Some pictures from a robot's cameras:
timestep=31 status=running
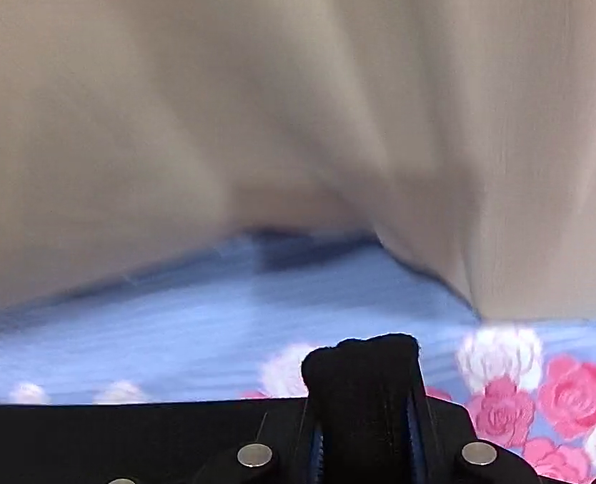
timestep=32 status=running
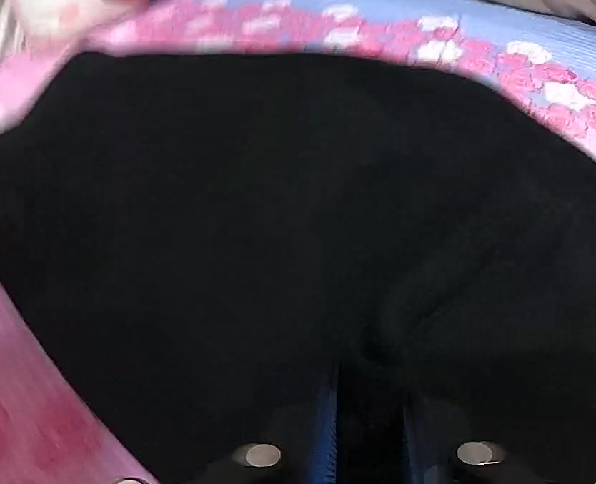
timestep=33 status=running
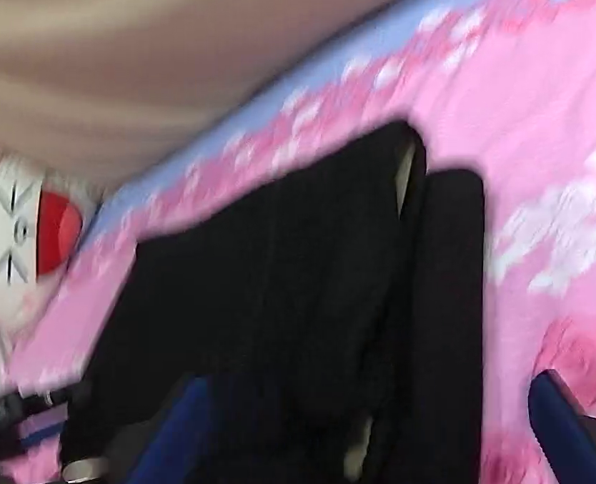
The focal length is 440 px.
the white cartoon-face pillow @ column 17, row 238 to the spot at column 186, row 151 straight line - 47 cm
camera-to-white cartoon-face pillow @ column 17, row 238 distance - 84 cm
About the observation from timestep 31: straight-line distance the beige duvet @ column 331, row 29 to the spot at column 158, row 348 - 19 cm
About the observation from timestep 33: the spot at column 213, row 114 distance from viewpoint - 71 cm
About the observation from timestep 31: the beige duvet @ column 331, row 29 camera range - 12 cm
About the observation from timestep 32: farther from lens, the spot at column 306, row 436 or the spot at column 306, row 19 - The spot at column 306, row 19
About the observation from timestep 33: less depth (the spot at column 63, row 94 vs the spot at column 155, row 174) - The spot at column 63, row 94
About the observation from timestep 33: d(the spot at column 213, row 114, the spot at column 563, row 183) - 61 cm
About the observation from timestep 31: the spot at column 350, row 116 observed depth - 14 cm
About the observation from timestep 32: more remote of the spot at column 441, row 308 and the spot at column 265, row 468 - The spot at column 441, row 308
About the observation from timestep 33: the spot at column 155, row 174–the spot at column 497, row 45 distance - 64 cm
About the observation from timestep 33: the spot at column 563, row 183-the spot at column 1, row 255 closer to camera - The spot at column 563, row 183
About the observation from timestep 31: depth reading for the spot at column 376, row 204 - 17 cm
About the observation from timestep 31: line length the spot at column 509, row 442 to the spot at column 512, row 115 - 13 cm
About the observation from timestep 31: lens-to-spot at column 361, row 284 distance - 22 cm
